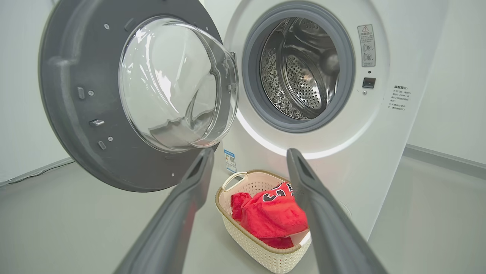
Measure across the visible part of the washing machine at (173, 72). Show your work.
True span ≈ 60.7 cm
Edge pixels: (40, 46), (413, 121)
Apparent span = √((413 − 40)² + (121 − 46)²) = 380 px
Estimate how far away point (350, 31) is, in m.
0.373
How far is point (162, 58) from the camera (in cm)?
33.3
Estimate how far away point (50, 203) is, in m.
0.820
